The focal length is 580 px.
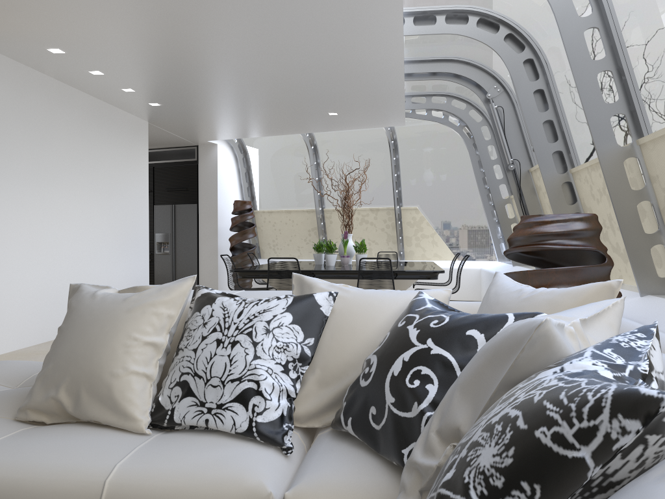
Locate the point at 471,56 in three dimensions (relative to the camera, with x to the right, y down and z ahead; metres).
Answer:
(1.59, -2.21, 6.61)

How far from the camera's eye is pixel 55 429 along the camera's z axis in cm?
183

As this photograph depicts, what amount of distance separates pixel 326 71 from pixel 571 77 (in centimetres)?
251

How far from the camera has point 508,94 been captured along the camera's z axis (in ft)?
22.1

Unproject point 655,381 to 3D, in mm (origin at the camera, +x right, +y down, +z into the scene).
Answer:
(486, 198, 866)

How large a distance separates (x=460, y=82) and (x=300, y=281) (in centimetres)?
542

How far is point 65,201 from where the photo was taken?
21.7ft

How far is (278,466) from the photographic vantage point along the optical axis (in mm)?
1603

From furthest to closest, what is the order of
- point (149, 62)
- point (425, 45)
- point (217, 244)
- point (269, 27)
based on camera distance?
point (217, 244), point (425, 45), point (149, 62), point (269, 27)

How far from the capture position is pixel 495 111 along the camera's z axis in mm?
6712

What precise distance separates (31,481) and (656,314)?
10.2ft

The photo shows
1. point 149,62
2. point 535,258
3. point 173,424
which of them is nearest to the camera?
point 173,424

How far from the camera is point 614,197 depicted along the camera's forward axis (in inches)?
148

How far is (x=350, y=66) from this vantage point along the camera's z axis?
5.98 meters

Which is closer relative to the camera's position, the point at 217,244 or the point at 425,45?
the point at 425,45

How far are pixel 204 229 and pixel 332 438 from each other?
9.42 m

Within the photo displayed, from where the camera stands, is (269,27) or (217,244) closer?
(269,27)

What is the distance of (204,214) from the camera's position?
1081cm

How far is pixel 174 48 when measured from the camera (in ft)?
17.7

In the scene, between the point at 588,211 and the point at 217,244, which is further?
the point at 217,244

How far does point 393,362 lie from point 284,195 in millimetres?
10043

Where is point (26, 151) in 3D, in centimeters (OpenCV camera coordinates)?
(-316, -101, 593)

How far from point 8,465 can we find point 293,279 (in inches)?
42.5
